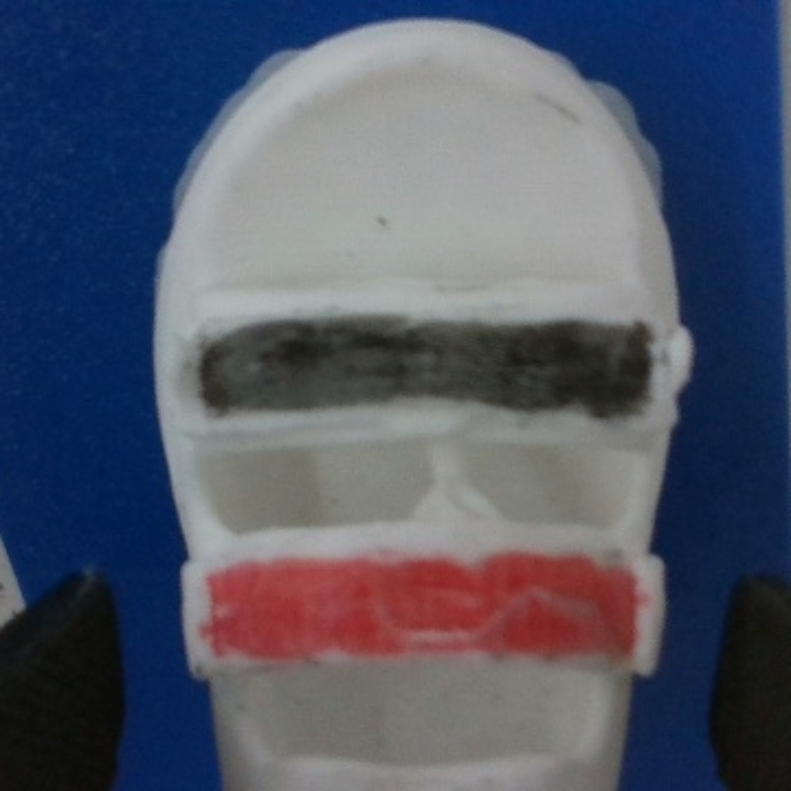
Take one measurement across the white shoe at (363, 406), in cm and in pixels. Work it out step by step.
Physical size: about 5.1 cm
Endpoints: (159, 406), (675, 406)
Size in pixels = 675 - 159 = 516 px
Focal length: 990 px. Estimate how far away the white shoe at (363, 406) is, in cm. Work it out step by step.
Depth = focal length * physical size / size in pixels = 990 * 5.1 / 516 = 9.8 cm
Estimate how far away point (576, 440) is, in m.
0.096
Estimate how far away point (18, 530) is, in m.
0.130
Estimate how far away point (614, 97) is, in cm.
11.0
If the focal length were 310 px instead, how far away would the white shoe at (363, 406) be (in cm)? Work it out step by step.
Depth = focal length * physical size / size in pixels = 310 * 5.1 / 516 = 3.1 cm
